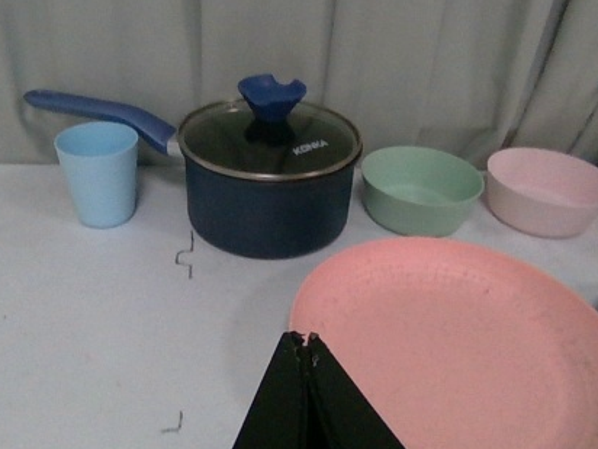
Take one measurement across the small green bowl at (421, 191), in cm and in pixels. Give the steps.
True span: about 11.1 cm
Edges: (365, 188), (481, 194)
Span in pixels = sqrt((481 - 365)^2 + (194 - 188)^2) = 116 px
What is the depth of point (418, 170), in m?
0.621
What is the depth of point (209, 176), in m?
0.493
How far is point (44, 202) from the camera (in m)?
0.600
